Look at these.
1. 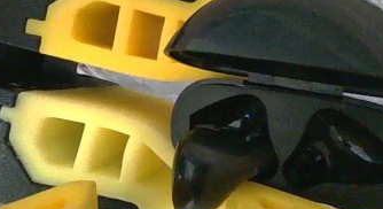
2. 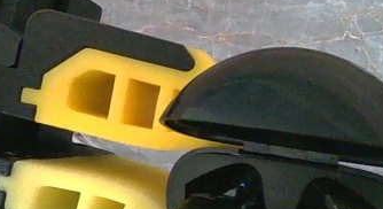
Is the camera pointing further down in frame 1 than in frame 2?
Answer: yes
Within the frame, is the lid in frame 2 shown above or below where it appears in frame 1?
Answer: below
